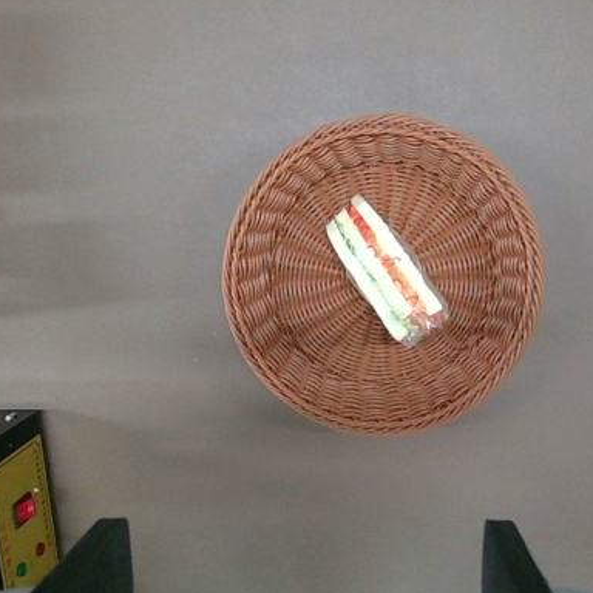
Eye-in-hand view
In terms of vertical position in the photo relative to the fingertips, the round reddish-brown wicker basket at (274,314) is further up.
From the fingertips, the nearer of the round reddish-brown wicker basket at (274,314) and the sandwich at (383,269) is the sandwich.
